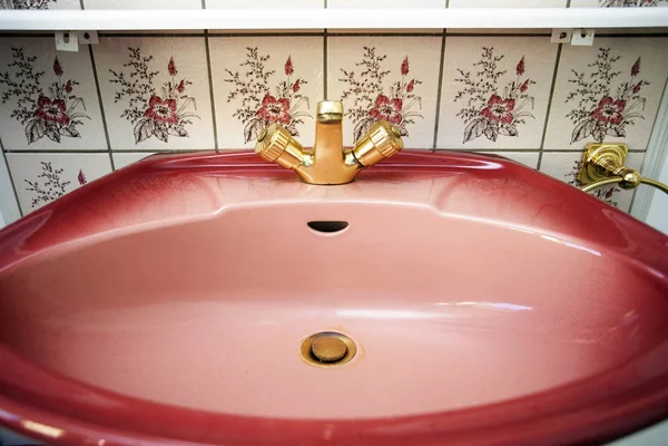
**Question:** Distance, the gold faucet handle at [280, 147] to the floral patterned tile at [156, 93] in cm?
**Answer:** approx. 22 cm

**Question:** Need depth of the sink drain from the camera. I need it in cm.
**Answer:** approx. 58 cm

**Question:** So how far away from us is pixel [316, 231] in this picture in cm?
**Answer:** approx. 60 cm

